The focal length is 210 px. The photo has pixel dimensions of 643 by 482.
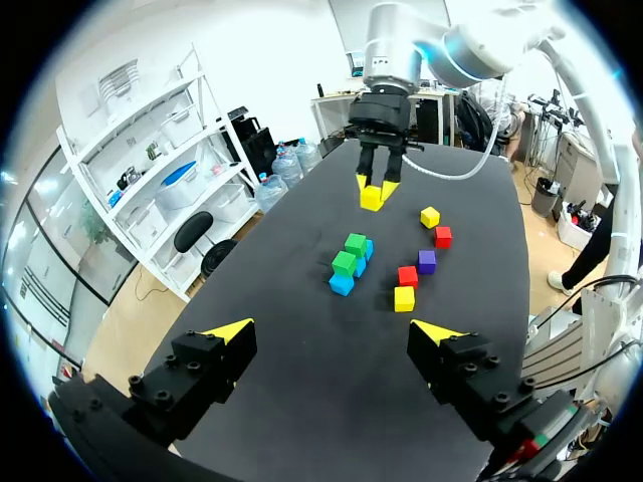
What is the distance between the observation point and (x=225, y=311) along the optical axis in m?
0.396

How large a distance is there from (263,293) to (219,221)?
1.646m

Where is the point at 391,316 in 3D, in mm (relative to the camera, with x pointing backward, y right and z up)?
(-319, 97, -115)

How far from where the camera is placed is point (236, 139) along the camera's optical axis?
140.5 cm

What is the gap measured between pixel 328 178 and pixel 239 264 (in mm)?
382

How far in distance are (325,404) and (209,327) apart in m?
0.288

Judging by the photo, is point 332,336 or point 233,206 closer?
point 332,336

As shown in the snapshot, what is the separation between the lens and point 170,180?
1207mm

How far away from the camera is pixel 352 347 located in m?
0.299

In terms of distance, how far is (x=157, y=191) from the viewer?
1.222m

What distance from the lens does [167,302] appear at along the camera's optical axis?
150.4 centimetres

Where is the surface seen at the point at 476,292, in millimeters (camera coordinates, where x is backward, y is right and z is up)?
(-299, 253, -82)

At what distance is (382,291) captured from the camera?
35.4 cm

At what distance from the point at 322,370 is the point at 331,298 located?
129mm

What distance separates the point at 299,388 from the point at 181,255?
1484mm

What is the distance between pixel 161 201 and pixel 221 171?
585mm

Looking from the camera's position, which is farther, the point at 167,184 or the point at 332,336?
the point at 167,184

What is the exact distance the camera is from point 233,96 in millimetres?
1647

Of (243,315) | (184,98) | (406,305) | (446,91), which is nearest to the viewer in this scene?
(406,305)

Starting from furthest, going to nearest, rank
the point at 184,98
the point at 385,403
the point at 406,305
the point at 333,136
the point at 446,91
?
the point at 333,136, the point at 446,91, the point at 184,98, the point at 406,305, the point at 385,403

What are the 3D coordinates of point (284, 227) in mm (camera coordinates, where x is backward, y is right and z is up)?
(-536, -120, 47)

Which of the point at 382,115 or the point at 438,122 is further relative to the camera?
the point at 438,122

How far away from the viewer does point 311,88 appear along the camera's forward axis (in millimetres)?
2346
